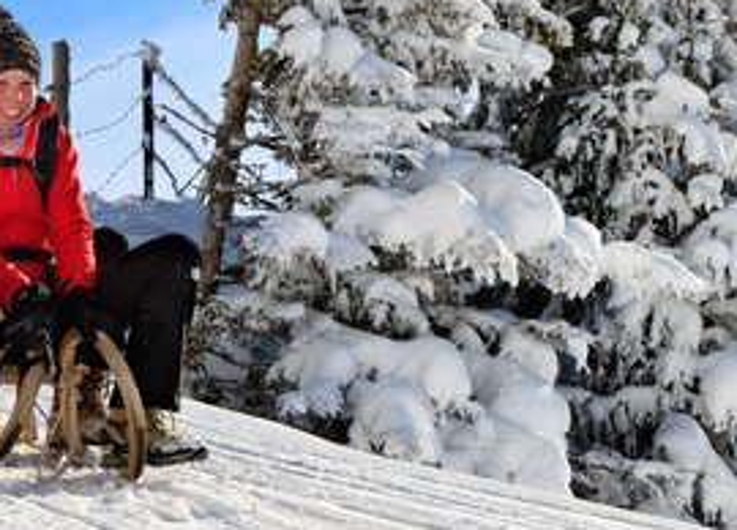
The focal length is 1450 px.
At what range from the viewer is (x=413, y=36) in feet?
33.5

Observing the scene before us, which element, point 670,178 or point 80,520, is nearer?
point 80,520

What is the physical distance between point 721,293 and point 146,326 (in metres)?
6.73

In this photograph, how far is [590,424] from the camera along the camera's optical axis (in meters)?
10.9

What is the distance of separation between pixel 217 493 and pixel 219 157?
602 centimetres

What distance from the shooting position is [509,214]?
9.33 m

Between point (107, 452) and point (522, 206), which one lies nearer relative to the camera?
point (107, 452)

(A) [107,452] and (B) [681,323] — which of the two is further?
(B) [681,323]

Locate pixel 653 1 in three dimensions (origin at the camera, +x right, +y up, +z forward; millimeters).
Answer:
(2275, 2101, 11389)

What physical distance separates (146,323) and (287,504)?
797 mm

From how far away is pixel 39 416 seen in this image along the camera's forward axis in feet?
21.1

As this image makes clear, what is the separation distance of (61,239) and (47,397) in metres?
1.87

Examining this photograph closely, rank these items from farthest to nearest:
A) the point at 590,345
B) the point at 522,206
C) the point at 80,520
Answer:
the point at 590,345, the point at 522,206, the point at 80,520

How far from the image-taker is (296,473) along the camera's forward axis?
5416mm

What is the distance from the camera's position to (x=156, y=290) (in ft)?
16.5

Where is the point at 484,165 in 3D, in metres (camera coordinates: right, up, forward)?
(0.80, 0.69, 9.91)

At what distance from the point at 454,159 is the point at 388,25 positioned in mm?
1107

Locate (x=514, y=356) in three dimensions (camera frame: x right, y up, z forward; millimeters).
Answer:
(990, -617, 9794)

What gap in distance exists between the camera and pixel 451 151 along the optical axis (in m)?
10.2

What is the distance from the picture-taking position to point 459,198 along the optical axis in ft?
30.3

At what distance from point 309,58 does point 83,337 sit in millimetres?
5094

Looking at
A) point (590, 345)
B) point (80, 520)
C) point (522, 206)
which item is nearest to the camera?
point (80, 520)

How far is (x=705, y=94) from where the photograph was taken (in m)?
11.3
